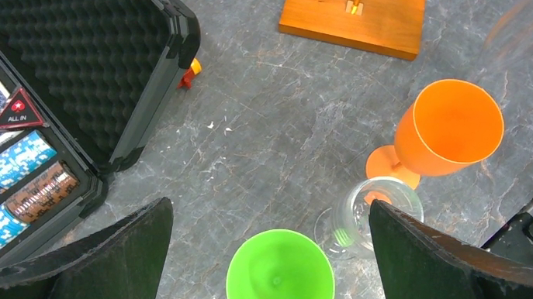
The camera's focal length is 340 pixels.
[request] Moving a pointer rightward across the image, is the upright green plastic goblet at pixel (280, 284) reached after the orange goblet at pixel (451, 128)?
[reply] no
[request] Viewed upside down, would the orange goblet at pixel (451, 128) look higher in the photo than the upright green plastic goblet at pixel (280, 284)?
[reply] no
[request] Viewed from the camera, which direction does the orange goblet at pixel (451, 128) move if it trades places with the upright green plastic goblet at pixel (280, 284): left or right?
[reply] left
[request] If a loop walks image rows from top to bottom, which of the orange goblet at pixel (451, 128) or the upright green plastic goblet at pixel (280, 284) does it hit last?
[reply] the upright green plastic goblet
